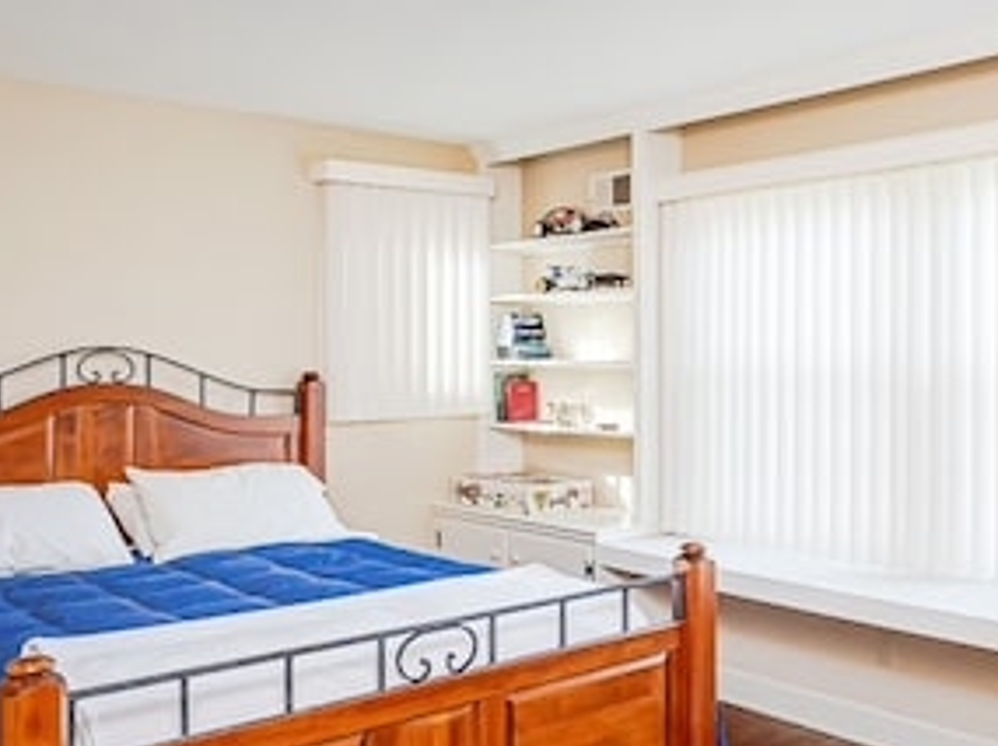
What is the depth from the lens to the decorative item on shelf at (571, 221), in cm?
516.4
